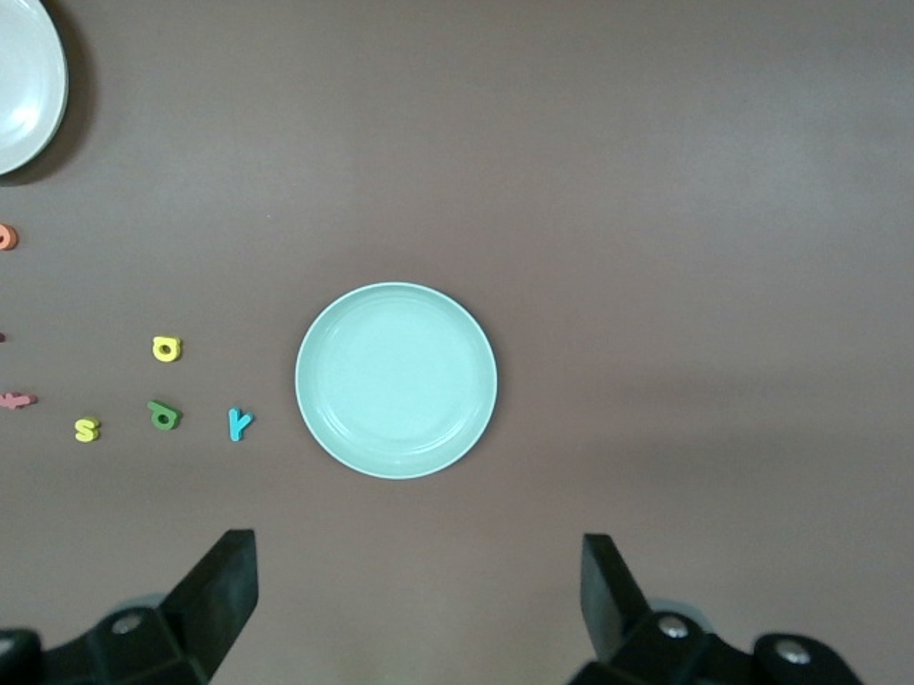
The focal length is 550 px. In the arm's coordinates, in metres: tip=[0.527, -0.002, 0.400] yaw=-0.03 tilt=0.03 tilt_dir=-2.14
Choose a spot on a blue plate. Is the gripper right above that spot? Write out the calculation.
Blue plate: at (394, 370)
Where the gripper would land: (451, 349)
Offset right in the image ≈ -0.057 m
Offset up in the image ≈ -0.022 m
Image right, in the arm's axes = (cos(yaw), sin(yaw)) = (cos(-0.03), sin(-0.03)) = (1.000, -0.030)
Image up, in the arm's axes = (-sin(yaw), cos(yaw)) = (0.030, 1.000)
Move = offset right * image right + offset up * image up = -0.057 * (1.000, -0.030) + (-0.022) * (0.030, 1.000) = (-0.058, -0.020) m
Goal = tip + move = (0.527, -0.002) + (-0.058, -0.020) = (0.469, -0.022) m
Distance to move = sqrt((-0.058)^2 + (-0.020)^2) = 0.061 m
Lined up (within 0.02 m)? 0.061 >= 0.02, so no
